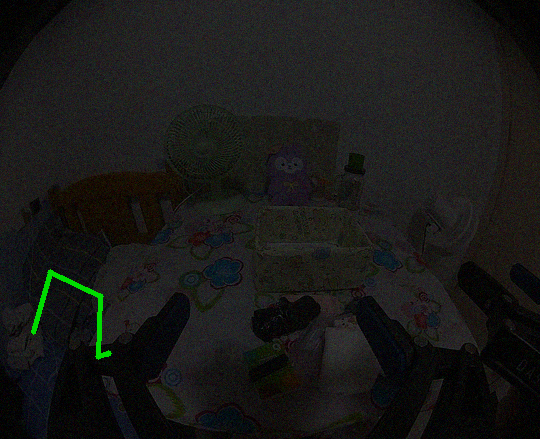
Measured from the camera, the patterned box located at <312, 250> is 12 inches away.
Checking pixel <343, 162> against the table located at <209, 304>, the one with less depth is the table located at <209, 304>.
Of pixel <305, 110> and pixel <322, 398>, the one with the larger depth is pixel <305, 110>.
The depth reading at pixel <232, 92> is 22 inches.
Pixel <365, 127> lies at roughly 25 inches from the camera.
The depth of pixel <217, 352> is 10 inches.
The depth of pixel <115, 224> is 31 inches.
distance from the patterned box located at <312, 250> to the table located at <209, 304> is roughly 8 inches
